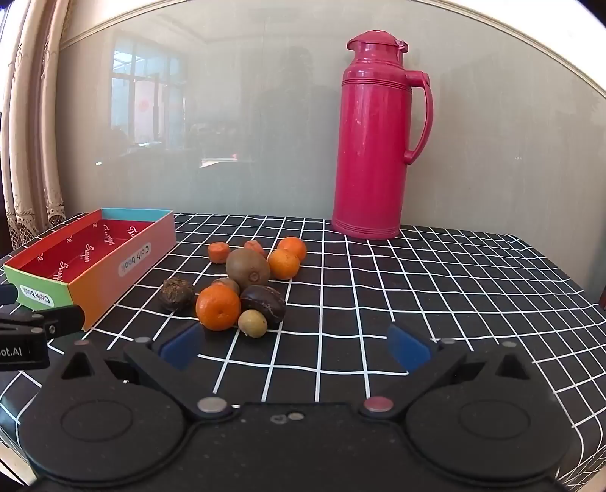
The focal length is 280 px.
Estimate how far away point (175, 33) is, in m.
0.45
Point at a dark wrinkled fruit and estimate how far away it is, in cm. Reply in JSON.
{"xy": [176, 294], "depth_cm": 27.2}
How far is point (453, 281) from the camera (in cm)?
35.6
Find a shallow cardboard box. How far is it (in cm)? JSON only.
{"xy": [113, 265], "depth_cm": 27.0}
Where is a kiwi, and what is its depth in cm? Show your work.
Location: (248, 267)
Edges: (226, 272), (268, 263)
Apparent size = √((268 − 226)² + (272 − 263)²) = 43 px
Physical size ≈ 4.8 cm
Depth = focal length × physical size ÷ apparent size = 280 × 4.8 ÷ 43 = 31.3 cm
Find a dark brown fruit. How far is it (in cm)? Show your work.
Location: (263, 303)
Edges: (243, 290), (285, 314)
Apparent size = √((285 − 243)² + (314 − 290)²) = 48 px
Physical size ≈ 4.4 cm
Depth = focal length × physical size ÷ apparent size = 280 × 4.4 ÷ 48 = 25.7 cm
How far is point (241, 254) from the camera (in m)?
0.31
